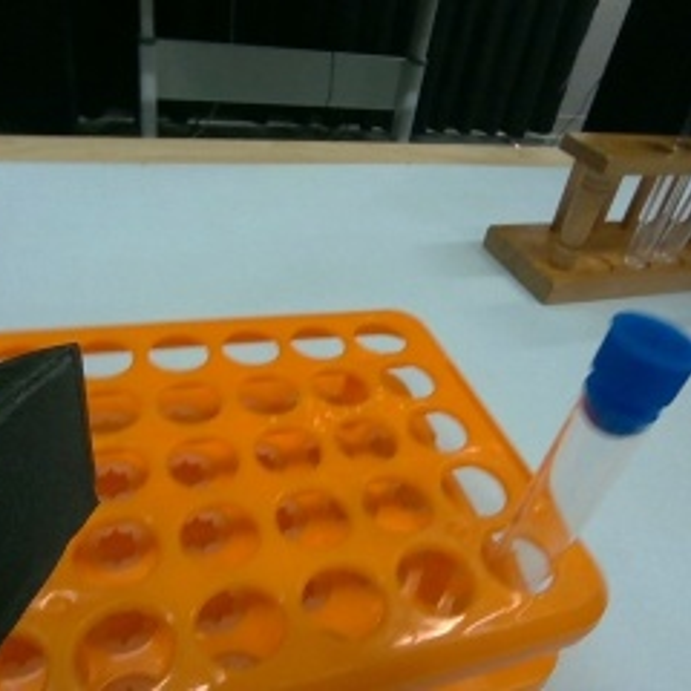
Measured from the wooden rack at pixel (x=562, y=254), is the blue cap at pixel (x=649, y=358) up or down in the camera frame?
down
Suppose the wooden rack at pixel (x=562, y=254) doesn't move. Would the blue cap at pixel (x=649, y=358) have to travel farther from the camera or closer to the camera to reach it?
farther
